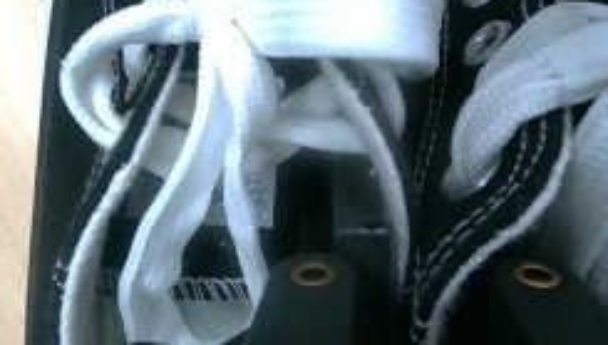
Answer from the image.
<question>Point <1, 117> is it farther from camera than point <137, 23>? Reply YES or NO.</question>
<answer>YES.</answer>
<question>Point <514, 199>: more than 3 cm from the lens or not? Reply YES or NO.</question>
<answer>YES.</answer>
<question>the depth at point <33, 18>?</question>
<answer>20.1 cm.</answer>
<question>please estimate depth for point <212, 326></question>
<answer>10.9 cm.</answer>
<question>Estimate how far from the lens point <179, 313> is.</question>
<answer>10.5 cm.</answer>
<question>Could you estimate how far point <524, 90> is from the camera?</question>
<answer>7.9 cm.</answer>
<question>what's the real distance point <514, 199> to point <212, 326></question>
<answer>6.4 cm.</answer>
